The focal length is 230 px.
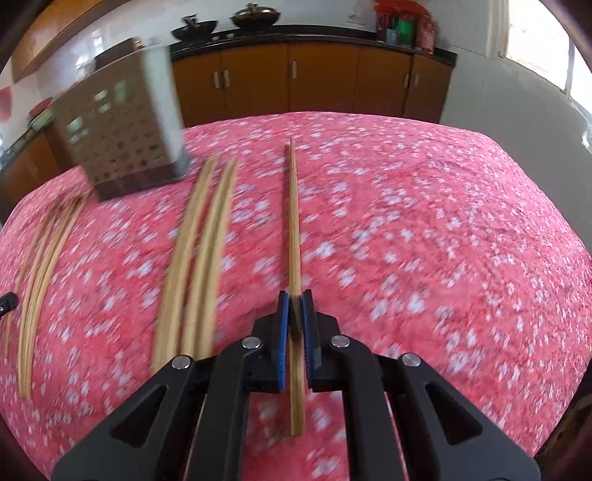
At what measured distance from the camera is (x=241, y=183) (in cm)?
20.0

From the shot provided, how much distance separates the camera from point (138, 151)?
17.1 cm

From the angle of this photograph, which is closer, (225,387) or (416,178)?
(225,387)

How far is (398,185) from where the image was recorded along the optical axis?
203 mm

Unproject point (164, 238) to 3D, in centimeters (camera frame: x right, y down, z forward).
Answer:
(-10.3, -0.2, 15.9)

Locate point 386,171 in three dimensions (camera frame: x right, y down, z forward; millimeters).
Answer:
(95, -72, 217)

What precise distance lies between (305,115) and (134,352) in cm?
34.9

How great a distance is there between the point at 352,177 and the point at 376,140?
103 millimetres

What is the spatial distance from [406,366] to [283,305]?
58mm

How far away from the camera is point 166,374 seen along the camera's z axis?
5.3cm

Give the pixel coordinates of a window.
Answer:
[537,41]

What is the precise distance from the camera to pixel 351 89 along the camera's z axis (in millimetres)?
1155

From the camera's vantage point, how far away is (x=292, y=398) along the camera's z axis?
0.303 feet

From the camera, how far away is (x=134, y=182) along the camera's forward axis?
0.639 ft

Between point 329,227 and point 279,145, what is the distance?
13.7 cm

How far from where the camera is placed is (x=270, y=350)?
0.072 meters

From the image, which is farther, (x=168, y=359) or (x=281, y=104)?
(x=281, y=104)
